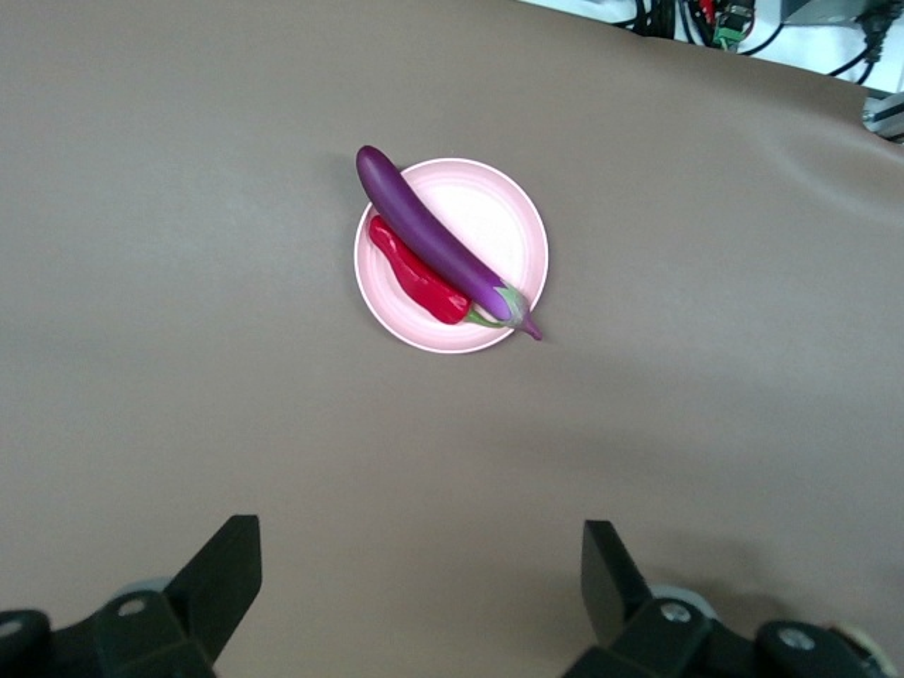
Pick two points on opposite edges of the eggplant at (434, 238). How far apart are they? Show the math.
True span: about 23.3 cm
Edge pixels: (356, 159), (526, 332)
Span in pixels = sqrt((526 - 356)^2 + (332 - 159)^2) = 243 px
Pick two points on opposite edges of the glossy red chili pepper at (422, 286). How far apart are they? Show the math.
True span: about 3.5 cm
Edge pixels: (412, 299), (434, 274)
Span in pixels = sqrt((434 - 412)^2 + (299 - 274)^2) = 33 px
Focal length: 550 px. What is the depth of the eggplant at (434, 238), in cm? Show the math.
Distance = focal length * true span / span in pixels = 550 * 23.3 / 243 = 52.7 cm
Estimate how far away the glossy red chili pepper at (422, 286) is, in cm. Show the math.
Distance = focal length * true span / span in pixels = 550 * 3.5 / 33 = 58.3 cm
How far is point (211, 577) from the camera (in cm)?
12.1
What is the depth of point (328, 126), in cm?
56.7
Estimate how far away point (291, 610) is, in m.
0.61
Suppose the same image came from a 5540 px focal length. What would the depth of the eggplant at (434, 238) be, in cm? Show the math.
Distance = focal length * true span / span in pixels = 5540 * 23.3 / 243 = 531.2 cm
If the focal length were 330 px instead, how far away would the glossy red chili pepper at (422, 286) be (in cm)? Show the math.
Distance = focal length * true span / span in pixels = 330 * 3.5 / 33 = 35.0 cm
